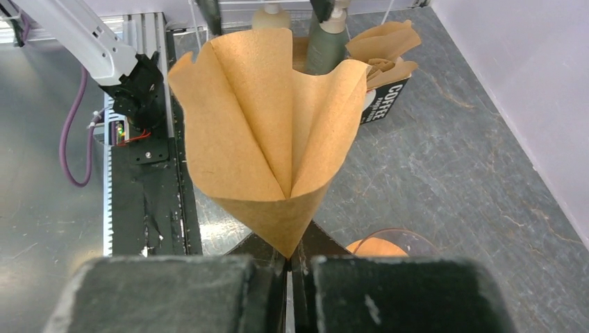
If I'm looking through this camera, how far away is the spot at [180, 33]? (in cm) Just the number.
70.9
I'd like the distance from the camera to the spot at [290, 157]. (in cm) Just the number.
10.2
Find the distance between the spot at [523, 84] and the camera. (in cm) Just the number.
64.4
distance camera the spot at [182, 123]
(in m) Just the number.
0.607
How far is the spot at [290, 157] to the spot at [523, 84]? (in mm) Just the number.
759
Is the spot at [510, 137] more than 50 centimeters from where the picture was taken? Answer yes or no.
Yes.
